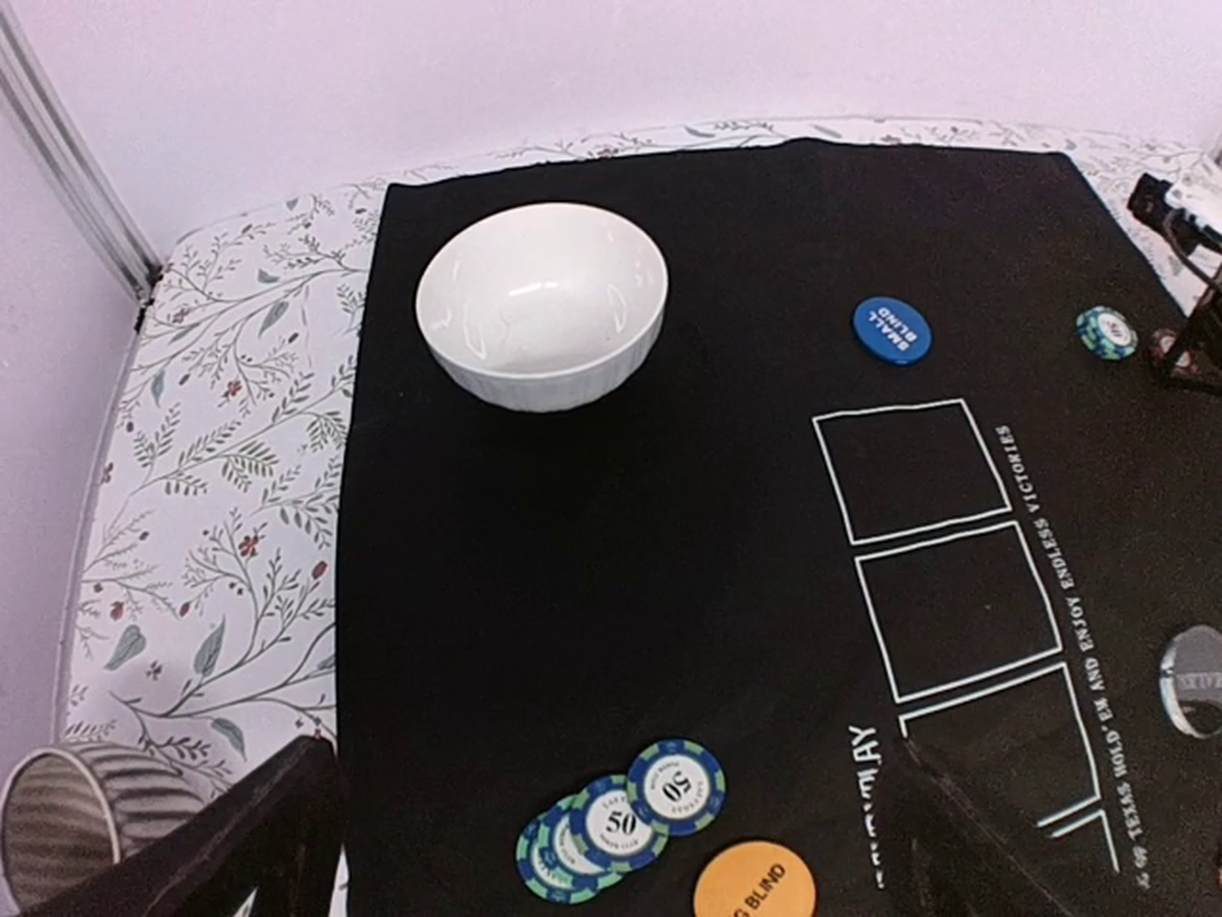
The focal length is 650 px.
The white bowl: how wide? Tell me briefly. Width-wise, the white bowl comes in at 11.6 centimetres.
I'd like to know the distance between the orange disc at (757, 877) and the blue disc at (888, 325). Answer in a sentence. The estimated distance from the blue disc at (888, 325) to the orange disc at (757, 877) is 29.7 centimetres.
Depth reading at the blue disc at (888, 325)? Answer in a sentence. The blue disc at (888, 325) is at a depth of 35.1 centimetres.
Of the white bowl and the orange disc at (757, 877), which sits deeper in the scene? Answer in a sentence. Given the white bowl and the orange disc at (757, 877), the farther one from the lens is the white bowl.
